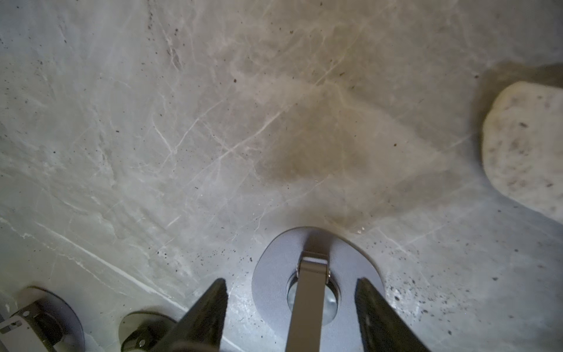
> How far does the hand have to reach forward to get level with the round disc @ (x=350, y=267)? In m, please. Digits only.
0.027
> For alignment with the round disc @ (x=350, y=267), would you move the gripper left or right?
right
